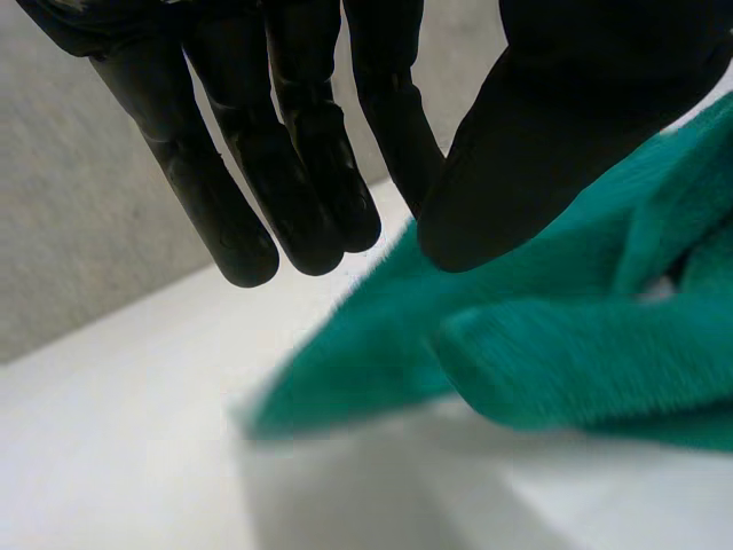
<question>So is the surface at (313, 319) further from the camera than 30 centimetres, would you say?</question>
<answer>yes</answer>
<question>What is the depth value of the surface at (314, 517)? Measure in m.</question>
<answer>The camera is 0.258 metres from the surface at (314, 517).</answer>
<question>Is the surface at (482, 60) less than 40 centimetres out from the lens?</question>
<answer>no</answer>
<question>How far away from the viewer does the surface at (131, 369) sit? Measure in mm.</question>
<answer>431 millimetres, roughly.</answer>
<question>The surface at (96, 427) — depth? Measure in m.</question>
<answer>The depth is 0.366 metres.</answer>
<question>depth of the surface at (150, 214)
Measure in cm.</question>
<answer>56.3 centimetres, roughly.</answer>
